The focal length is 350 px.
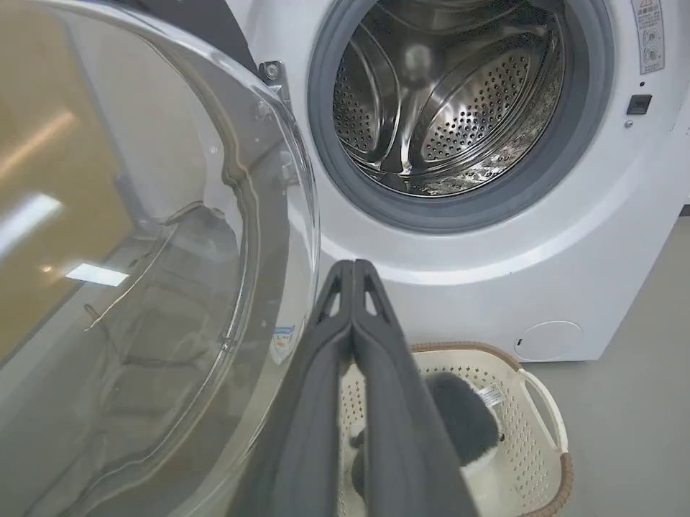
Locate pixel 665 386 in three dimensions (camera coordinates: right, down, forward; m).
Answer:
(0.573, 0.231, 0.587)

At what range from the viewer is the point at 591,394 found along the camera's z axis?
0.595 meters

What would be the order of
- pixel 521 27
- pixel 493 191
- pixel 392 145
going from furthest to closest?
pixel 392 145 > pixel 521 27 > pixel 493 191

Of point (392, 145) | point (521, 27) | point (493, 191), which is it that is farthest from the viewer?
point (392, 145)

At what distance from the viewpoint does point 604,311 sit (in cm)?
53.9

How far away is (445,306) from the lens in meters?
0.553

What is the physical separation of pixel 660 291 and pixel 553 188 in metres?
0.583

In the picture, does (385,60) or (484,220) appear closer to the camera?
(484,220)

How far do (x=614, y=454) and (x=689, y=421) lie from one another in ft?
0.514

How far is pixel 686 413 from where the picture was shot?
54.5cm

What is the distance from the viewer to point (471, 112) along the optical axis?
68.6cm

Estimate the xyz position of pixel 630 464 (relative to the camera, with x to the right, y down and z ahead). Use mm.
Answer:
(432, 314, 500)

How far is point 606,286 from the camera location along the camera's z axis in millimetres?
505

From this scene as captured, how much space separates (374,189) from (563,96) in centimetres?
24.8

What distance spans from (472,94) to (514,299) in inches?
16.18

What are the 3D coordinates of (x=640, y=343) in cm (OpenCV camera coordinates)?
(58.9, 17.1, 66.4)

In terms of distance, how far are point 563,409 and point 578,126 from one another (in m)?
0.469

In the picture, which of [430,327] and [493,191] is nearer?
[493,191]

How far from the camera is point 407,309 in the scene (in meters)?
0.559

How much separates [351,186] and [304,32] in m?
0.179

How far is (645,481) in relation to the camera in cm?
47.9

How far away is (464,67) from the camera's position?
656 mm

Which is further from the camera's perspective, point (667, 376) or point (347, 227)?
point (667, 376)
